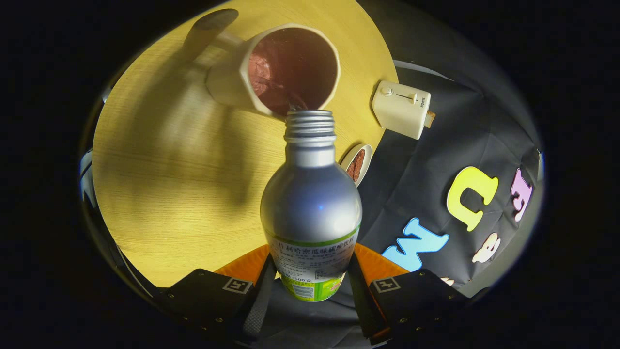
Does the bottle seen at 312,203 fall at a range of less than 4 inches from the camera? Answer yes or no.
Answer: Yes
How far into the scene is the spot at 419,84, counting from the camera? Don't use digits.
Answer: Twenty-two inches
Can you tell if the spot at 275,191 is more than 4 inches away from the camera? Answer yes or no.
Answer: No
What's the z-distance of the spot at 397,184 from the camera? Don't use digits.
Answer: Twenty-six inches
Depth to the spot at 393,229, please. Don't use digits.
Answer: Twenty-six inches
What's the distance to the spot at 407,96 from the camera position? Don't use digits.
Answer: Fourteen inches
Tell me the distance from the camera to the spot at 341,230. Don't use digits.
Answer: Three inches
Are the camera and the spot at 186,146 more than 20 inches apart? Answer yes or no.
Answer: No
